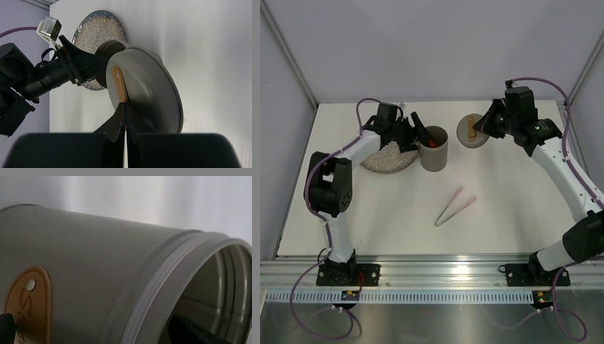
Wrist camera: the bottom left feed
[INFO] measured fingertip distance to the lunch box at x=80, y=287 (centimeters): 2.8
